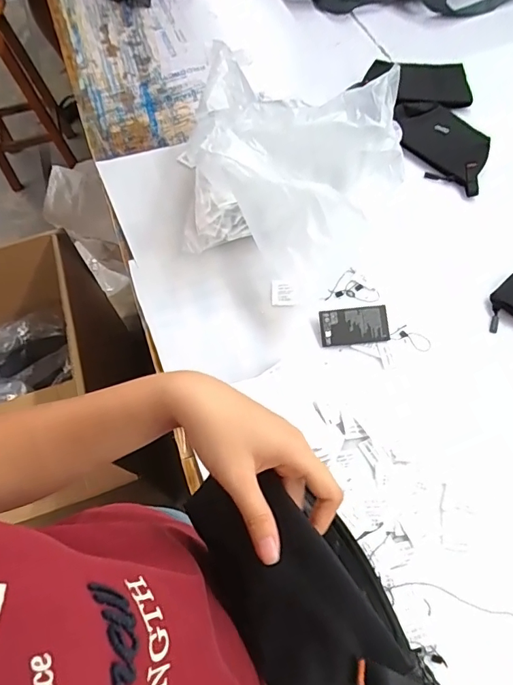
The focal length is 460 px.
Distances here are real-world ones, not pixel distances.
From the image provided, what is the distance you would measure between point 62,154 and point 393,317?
5.675 feet

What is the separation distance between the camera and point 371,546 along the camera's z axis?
19.67 inches

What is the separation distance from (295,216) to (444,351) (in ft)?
0.871

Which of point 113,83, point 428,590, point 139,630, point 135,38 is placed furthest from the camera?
point 135,38

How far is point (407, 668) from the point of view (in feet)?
0.866

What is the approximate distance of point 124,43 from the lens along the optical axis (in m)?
1.037

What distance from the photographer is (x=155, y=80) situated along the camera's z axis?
0.954 meters

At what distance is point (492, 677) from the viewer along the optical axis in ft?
1.477

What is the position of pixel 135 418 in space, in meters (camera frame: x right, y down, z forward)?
(-0.085, 0.053, 0.324)

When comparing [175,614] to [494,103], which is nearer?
[175,614]

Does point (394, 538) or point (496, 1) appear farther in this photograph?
point (496, 1)

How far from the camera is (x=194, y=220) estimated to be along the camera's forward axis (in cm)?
73.6

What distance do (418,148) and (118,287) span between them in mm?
830

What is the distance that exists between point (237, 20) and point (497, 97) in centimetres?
64.3

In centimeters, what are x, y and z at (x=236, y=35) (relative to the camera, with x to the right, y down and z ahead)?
(-4.6, -69.8, 105.8)

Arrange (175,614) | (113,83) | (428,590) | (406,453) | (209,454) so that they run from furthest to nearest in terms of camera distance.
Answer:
1. (113,83)
2. (406,453)
3. (428,590)
4. (209,454)
5. (175,614)

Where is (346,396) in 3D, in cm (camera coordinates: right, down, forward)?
(11.4, 6.9, 58.9)

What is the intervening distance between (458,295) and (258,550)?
1.627 feet

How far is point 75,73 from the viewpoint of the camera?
0.993 meters

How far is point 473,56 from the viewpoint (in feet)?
3.492

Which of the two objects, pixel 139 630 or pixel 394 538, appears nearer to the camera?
pixel 139 630

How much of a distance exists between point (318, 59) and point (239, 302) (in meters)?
0.640

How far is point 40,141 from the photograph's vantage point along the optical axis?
5.978ft
